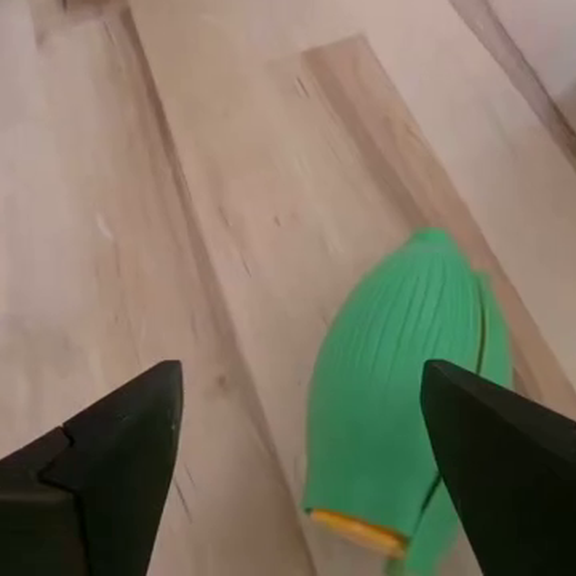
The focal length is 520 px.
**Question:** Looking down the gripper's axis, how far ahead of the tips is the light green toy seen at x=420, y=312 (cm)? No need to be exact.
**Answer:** About 3 cm.

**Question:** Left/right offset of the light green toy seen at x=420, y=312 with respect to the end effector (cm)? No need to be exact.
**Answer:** Right 3 cm.

